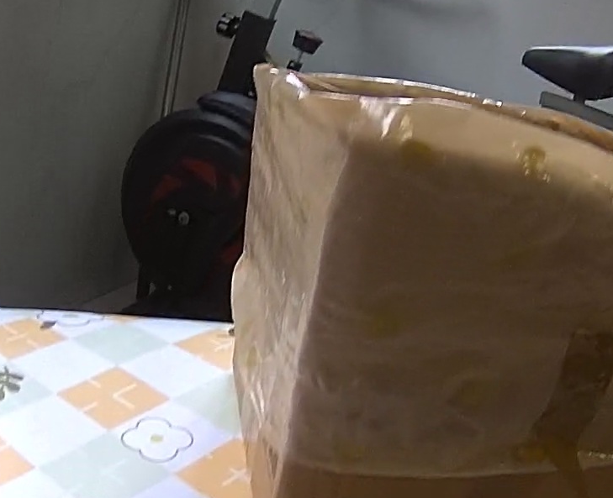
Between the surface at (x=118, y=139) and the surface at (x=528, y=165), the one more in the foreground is the surface at (x=528, y=165).
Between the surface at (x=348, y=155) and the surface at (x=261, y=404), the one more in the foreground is the surface at (x=348, y=155).
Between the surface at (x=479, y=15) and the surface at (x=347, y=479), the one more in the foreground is the surface at (x=347, y=479).
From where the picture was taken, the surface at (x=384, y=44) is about 139 centimetres away.
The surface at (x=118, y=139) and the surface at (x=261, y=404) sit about 132 centimetres from each other.
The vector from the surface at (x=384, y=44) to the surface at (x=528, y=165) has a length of 127 centimetres.
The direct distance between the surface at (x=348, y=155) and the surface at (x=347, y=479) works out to 13 centimetres.
